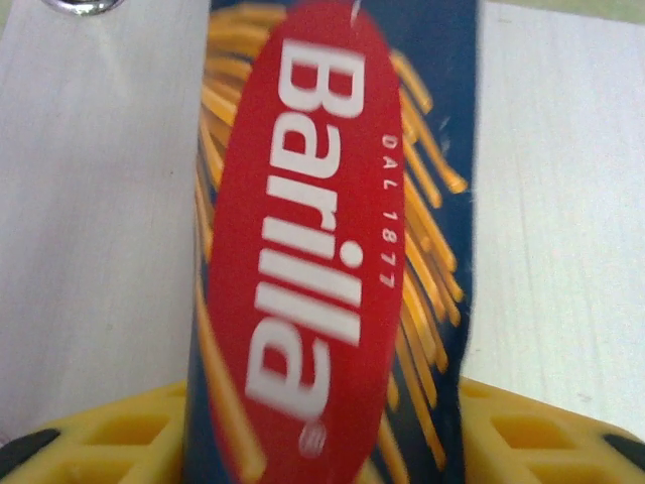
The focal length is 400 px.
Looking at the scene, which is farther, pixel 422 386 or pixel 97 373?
pixel 97 373

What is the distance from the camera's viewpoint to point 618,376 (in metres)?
0.13

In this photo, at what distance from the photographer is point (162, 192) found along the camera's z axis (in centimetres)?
11.8

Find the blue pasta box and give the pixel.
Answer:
(323, 202)

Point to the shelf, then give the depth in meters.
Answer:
[91, 202], 0.115 meters

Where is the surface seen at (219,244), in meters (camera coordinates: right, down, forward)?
(-0.016, 0.000, 0.060)

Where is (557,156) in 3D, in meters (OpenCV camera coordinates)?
(0.088, -0.032, 0.147)

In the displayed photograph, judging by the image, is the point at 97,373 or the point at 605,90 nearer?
the point at 97,373

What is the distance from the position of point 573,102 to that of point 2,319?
0.677ft

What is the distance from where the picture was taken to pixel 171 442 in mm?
60

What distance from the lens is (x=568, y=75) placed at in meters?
0.16

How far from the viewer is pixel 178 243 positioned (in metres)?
0.12

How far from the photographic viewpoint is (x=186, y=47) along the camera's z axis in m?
0.13

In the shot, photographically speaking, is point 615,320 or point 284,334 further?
point 615,320

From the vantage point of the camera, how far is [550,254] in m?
0.14

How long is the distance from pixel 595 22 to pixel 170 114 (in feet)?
0.59

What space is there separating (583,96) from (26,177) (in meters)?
0.20

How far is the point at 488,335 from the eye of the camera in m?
0.12
